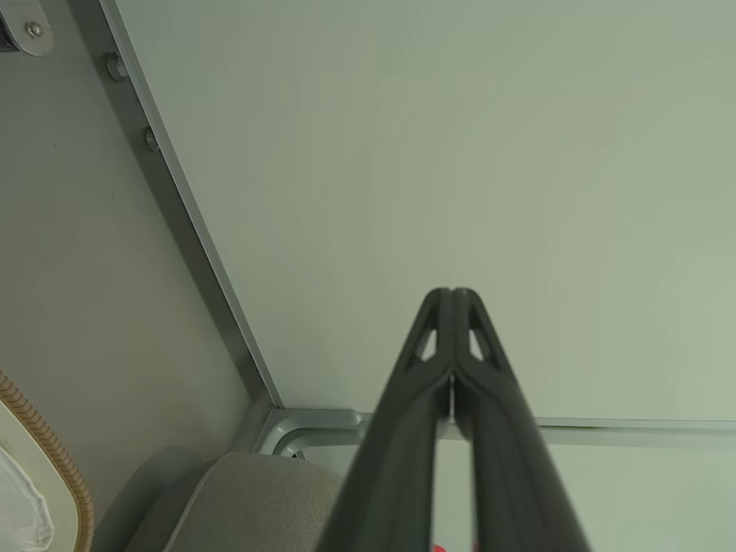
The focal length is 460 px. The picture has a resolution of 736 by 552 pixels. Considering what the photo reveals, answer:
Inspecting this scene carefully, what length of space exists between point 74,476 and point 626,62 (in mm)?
676

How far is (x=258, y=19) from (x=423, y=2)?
18.9cm

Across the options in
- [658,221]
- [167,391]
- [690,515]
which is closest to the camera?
[658,221]

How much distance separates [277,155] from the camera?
0.62 m

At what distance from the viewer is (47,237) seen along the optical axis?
1.849ft

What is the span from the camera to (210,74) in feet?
1.89

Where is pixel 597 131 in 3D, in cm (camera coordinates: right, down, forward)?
(27.1, -17.3, 49.8)

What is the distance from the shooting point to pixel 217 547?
58.7 cm

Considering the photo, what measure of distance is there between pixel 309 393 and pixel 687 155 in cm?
73.7

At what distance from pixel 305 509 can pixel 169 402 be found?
279 mm

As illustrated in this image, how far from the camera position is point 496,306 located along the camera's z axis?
26.74 inches

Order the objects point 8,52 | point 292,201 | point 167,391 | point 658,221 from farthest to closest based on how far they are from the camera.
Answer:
point 167,391, point 292,201, point 658,221, point 8,52

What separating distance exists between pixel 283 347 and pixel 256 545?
1.076 feet

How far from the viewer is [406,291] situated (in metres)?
0.70

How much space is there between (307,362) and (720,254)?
0.68m

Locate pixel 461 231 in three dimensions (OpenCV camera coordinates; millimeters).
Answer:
(132, -63, 621)

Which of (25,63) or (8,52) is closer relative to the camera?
(8,52)

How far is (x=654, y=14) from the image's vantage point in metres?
0.42

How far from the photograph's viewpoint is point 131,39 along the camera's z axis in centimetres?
57.5

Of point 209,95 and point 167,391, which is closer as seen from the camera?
point 209,95

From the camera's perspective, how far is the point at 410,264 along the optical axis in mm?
672

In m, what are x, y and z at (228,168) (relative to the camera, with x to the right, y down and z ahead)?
(-0.186, -0.148, 0.647)
